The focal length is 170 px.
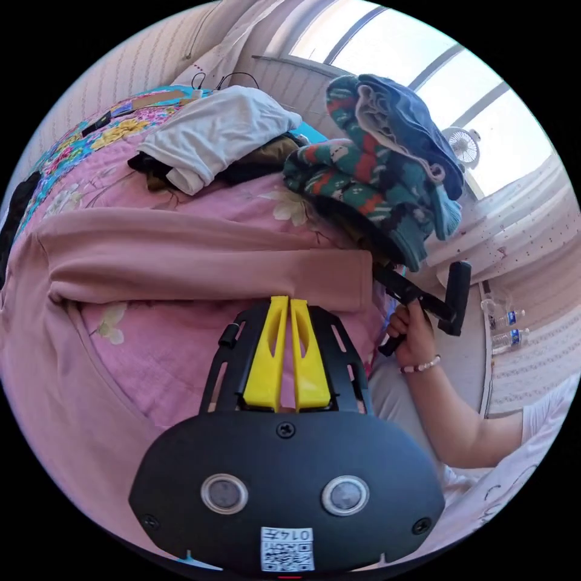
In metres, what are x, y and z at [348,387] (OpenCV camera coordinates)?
(0.023, 0.038, 0.064)

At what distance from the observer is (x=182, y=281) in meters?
0.156

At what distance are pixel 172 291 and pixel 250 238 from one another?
0.114 metres

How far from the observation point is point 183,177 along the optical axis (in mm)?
188

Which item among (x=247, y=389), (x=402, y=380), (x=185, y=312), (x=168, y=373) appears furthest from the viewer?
(x=402, y=380)

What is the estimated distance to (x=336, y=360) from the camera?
0.077m

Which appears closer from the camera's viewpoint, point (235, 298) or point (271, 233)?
point (235, 298)

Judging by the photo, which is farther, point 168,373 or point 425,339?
point 425,339

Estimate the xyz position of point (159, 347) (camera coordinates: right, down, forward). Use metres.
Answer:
(-0.139, 0.052, 0.140)

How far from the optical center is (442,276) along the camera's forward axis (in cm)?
96.8

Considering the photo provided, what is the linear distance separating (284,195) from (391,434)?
33.4 centimetres

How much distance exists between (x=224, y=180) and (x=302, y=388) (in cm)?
32.7

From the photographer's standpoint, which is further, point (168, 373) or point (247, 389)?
point (168, 373)

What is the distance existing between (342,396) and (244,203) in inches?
10.95

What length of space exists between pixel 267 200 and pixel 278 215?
1.44 inches

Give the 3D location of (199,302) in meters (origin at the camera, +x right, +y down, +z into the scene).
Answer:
(-0.105, 0.006, 0.174)

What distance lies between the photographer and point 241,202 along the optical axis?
0.239 meters

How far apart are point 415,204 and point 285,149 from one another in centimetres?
27.0

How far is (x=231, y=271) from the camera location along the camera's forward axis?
0.180 meters

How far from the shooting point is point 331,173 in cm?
23.7

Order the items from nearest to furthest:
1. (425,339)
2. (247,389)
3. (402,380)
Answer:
(247,389) → (425,339) → (402,380)

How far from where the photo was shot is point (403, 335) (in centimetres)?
24.0

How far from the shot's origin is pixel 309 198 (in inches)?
11.30
